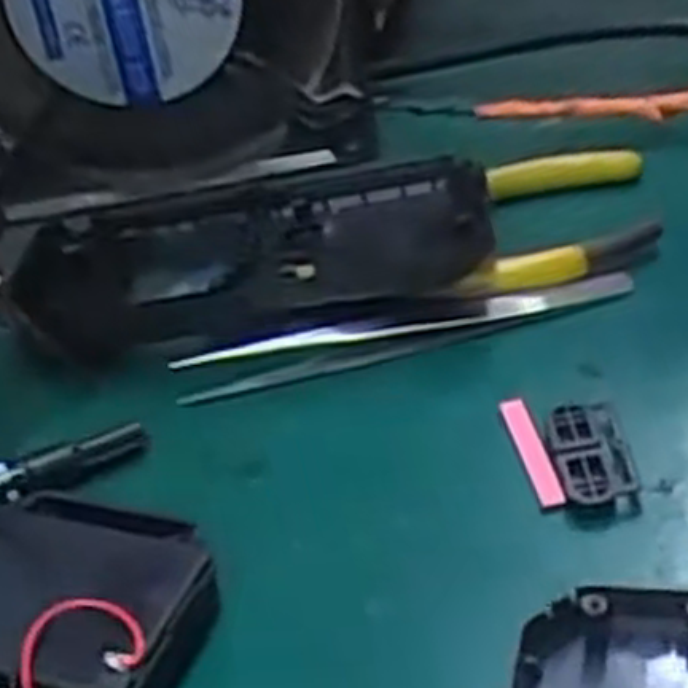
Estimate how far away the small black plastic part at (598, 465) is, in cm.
24.4
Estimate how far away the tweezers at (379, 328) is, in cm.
28.1
